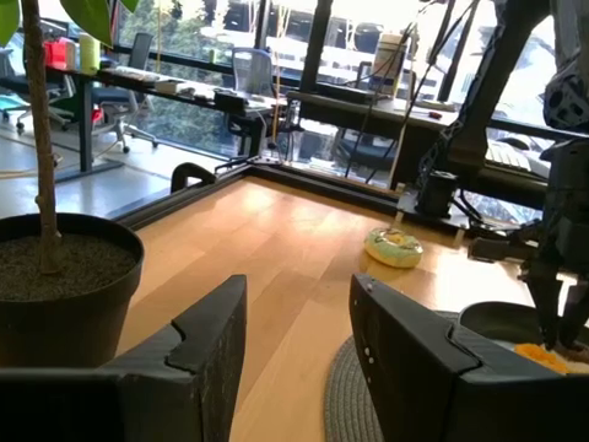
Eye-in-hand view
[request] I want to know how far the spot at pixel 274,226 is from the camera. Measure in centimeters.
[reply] Approximately 61.5 centimeters.
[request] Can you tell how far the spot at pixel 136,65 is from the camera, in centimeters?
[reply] Approximately 316.3 centimeters.
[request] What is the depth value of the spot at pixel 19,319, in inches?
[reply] Approximately 8.3 inches.
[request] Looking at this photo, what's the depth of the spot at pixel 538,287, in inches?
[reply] Approximately 16.1 inches.
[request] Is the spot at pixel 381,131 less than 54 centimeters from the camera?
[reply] No.
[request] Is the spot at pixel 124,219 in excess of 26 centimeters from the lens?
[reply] Yes.
